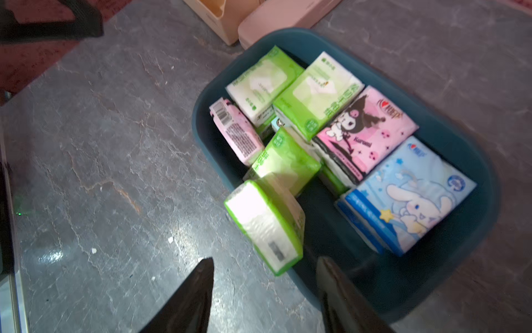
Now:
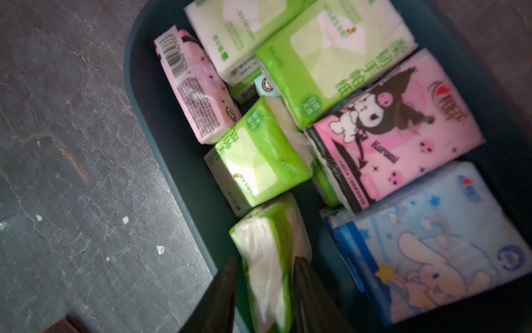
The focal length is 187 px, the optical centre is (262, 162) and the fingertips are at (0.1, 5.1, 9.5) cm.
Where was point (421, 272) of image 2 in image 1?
[407, 207]
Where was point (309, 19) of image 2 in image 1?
[301, 81]
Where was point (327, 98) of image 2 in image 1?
[320, 119]
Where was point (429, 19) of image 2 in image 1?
[366, 71]
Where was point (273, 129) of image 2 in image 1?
[291, 143]
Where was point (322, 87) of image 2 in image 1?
[316, 114]
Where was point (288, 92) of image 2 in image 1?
[296, 120]
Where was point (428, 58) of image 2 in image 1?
[372, 89]
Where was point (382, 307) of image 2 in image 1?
[392, 240]
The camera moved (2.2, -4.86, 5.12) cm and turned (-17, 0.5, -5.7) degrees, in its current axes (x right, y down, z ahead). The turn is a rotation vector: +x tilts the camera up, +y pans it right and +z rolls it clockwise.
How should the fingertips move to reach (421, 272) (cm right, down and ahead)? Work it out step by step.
In image 1: (407, 207)
Lens distortion: small
With the camera's turn undone = (407, 207) rotated by (17, -0.5, 5.7) degrees = (397, 164)
Shift in y = 164 - 272 = -108 px
Pixels from centre = 164 - 162 = 2 px
Depth = (focal length * move down - pixels from centre * move ahead) / shift = (187 * (-4.86) - 2 * 5.12) / (-108) = (-908.82 - 10.24) / (-108) = -919.06 / (-108) = 8.5 cm
Right of the camera ≈ 7.3 cm
Down from the camera ≈ 4.7 cm
Offset = (right, down, depth) - fingertips = (7.3, 4.7, 8.5) - (0.1, 5.1, 9.5) = (7.2, -0.4, -1.0) cm
Would closing now pinch that exact spot? no
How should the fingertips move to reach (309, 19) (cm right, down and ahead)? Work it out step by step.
In image 1: (301, 81)
Lens distortion: small, but non-square pixels can throw off triangulation
Depth by eye ≈ 10.5 cm
Right of the camera ≈ 2.7 cm
Down from the camera ≈ -7.5 cm
Offset = (right, down, depth) - fingertips = (2.7, -7.5, 10.5) - (0.1, 5.1, 9.5) = (2.6, -12.6, 1.0) cm
Would closing now pinch that exact spot? no
